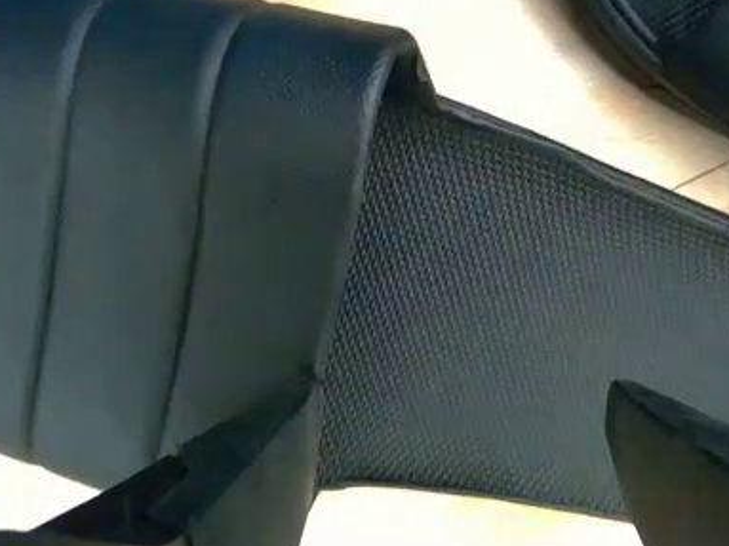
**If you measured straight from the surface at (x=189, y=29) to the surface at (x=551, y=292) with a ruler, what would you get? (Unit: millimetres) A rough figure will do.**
Around 94 millimeters.

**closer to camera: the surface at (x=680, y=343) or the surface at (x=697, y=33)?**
Pretty sure it's the surface at (x=697, y=33).

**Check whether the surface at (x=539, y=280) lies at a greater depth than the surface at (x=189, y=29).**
Yep

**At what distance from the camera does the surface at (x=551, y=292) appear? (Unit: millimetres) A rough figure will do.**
I'd estimate 142 millimeters.

